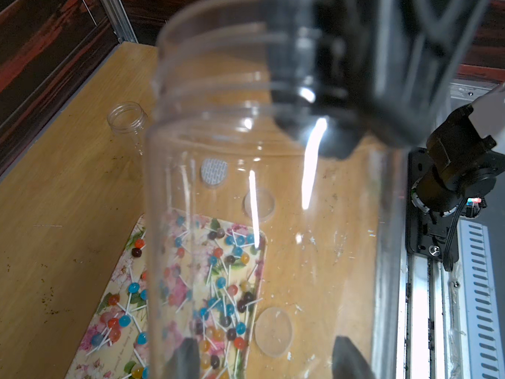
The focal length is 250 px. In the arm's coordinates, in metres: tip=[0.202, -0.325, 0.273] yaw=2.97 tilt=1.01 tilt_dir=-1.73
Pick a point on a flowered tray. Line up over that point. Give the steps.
Flowered tray: pixel (107, 373)
Spot straight below the gripper: (266, 363)
Error right in the image: about -0.048 m
Error up in the image: about -0.007 m
Image right, in the arm's axes = (cos(yaw), sin(yaw)) = (cos(2.97), sin(2.97)) = (-0.985, 0.171)
Image up, in the arm's axes = (-sin(yaw), cos(yaw)) = (-0.171, -0.985)
Move = error right * image right + error up * image up = -0.048 * (-0.985, 0.171) + (-0.007) * (-0.171, -0.985) = (0.048, -0.001) m
Goal = tip + move = (0.202, -0.325) + (0.048, -0.001) = (0.250, -0.326) m
Distance to move = sqrt(0.048^2 + (-0.001)^2) = 0.048 m
Lined up to begin with (within 0.02 m)? 0.048 >= 0.02, so no
